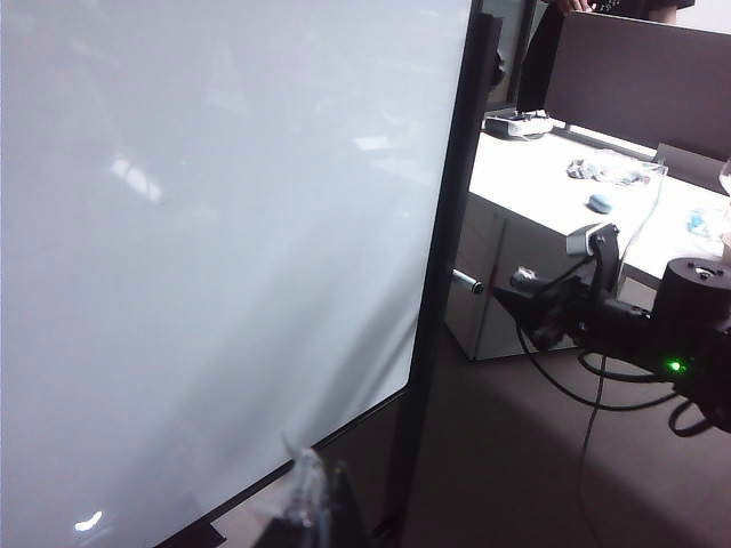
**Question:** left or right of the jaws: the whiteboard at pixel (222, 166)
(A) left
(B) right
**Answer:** A

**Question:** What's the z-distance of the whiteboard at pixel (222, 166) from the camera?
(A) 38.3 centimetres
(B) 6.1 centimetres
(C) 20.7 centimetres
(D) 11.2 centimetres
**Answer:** A

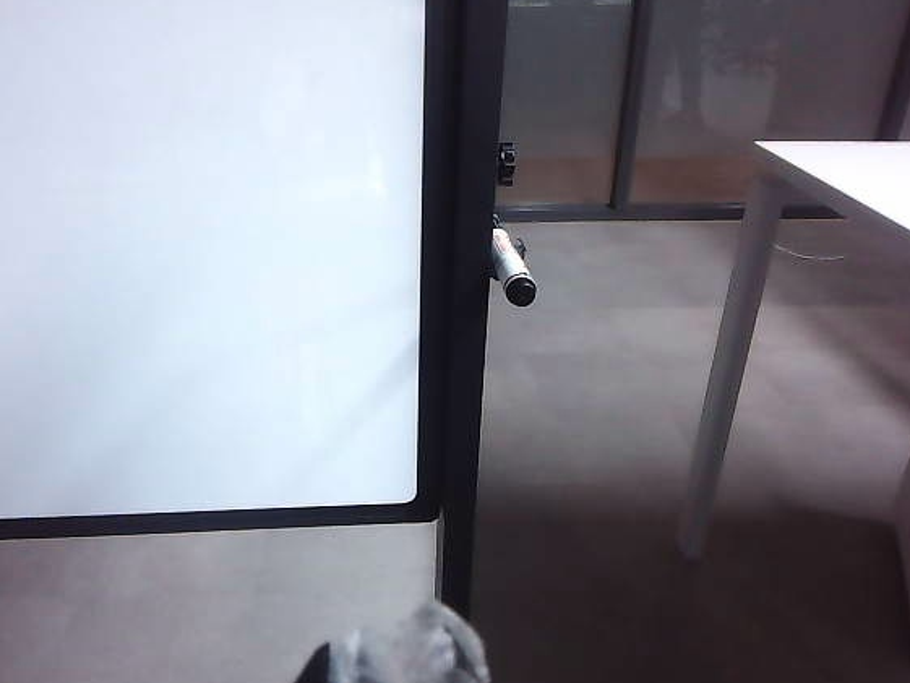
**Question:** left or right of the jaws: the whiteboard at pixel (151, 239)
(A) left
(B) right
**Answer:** A

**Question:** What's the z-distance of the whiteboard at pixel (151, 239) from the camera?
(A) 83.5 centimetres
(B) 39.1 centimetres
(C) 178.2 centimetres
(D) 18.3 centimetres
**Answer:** B

